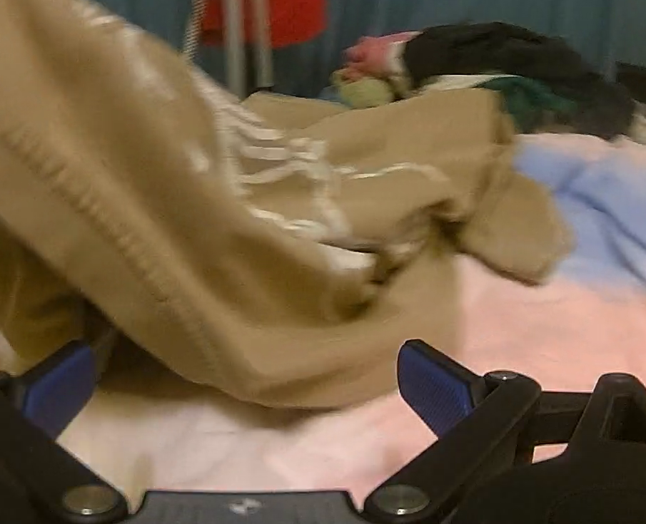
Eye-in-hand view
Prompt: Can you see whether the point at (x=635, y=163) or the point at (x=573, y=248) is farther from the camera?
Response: the point at (x=635, y=163)

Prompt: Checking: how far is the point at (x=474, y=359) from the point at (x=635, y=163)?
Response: about 38.9 cm

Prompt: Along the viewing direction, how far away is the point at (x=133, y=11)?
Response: about 142.2 cm

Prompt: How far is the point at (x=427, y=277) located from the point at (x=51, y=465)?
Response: about 26.9 cm

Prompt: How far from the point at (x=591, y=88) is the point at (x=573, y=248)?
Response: about 92.5 cm

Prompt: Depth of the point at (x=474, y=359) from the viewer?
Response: about 27.5 cm

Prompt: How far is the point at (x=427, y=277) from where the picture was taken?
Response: about 31.1 cm

